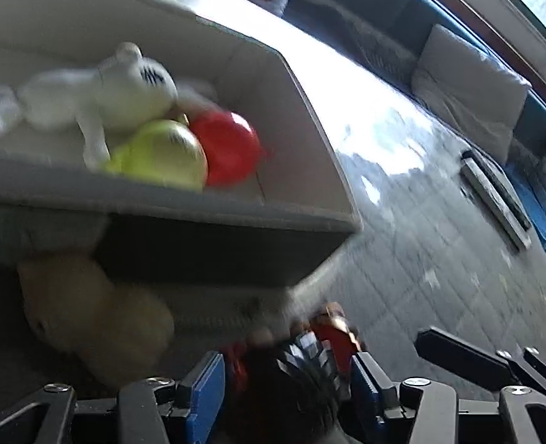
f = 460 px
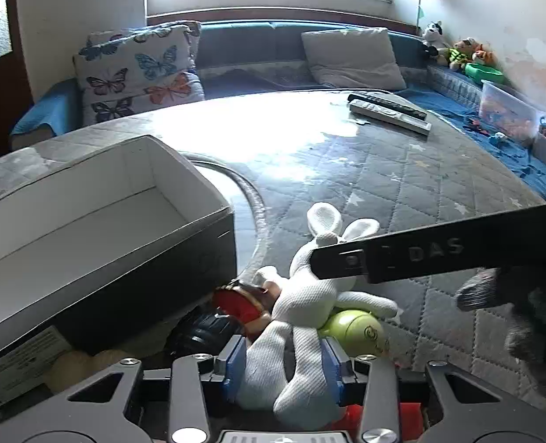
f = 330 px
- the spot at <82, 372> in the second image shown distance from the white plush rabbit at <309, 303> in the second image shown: 5.9in.
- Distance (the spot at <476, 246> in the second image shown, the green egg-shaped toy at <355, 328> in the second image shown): 3.6in.
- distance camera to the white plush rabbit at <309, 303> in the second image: 7.5in.
